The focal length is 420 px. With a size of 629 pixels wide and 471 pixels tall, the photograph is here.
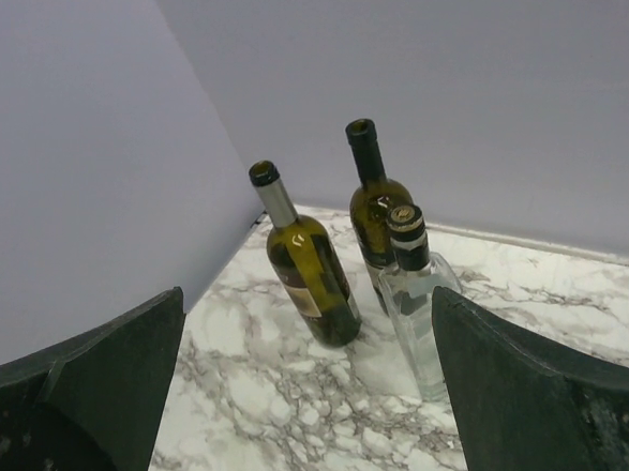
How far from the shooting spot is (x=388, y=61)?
52.7 centimetres

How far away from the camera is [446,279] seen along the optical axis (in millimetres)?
366

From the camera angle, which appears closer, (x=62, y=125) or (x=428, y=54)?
(x=428, y=54)

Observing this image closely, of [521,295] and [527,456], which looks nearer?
[527,456]

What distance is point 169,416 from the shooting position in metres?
0.588

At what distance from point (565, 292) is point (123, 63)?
68.7 cm

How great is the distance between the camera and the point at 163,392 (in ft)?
0.423

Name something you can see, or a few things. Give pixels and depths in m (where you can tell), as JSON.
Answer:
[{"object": "clear bottle", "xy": [416, 295]}, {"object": "dark wine bottle", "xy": [373, 214], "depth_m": 0.455}, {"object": "olive wine bottle", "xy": [314, 279], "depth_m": 0.478}]

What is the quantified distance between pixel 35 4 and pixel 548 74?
598 mm

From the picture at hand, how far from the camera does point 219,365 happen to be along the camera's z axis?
624 mm

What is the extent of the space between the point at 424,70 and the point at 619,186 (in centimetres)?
27.3

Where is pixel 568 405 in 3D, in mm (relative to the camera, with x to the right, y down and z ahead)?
(41, 27, 65)

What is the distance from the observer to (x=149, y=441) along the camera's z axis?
119 mm

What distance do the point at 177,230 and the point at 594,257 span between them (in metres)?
0.641

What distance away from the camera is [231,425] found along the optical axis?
55.0 cm

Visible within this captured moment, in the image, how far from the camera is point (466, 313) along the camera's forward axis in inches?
4.48

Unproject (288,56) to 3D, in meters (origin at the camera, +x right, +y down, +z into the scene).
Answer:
(-0.036, -0.253, 0.597)

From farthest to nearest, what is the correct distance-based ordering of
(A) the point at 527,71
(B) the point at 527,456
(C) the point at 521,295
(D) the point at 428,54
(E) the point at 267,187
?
1. (C) the point at 521,295
2. (D) the point at 428,54
3. (A) the point at 527,71
4. (E) the point at 267,187
5. (B) the point at 527,456
